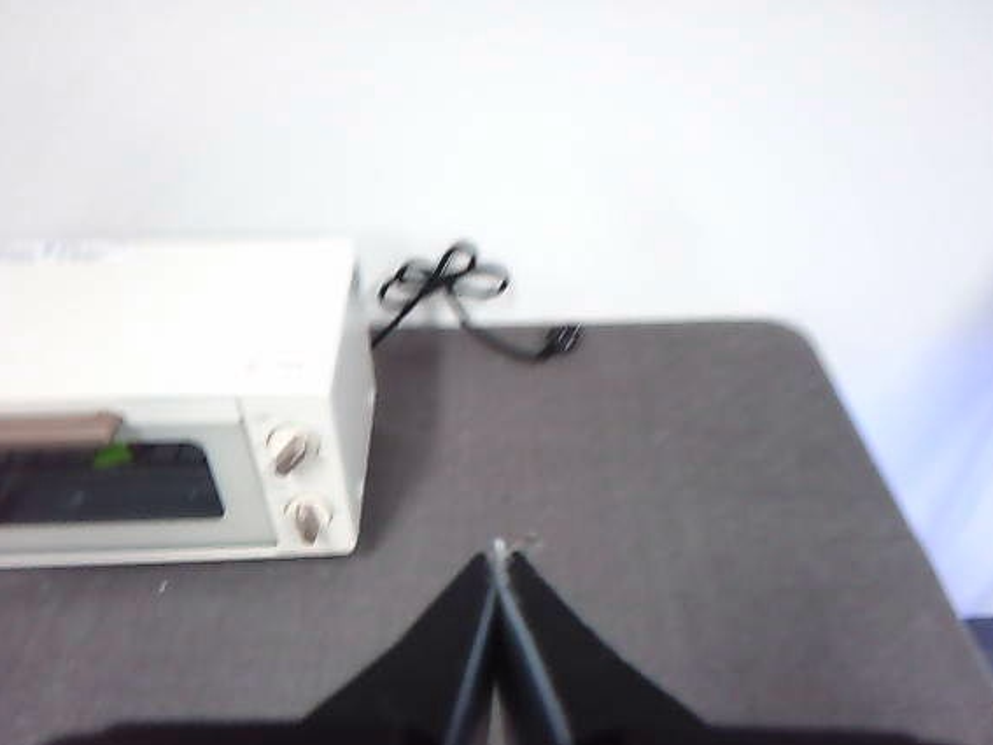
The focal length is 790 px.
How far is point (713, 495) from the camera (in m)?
0.761
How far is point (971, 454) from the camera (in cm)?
115.1
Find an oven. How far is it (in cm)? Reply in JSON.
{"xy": [146, 397], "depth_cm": 54.2}
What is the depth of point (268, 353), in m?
0.575
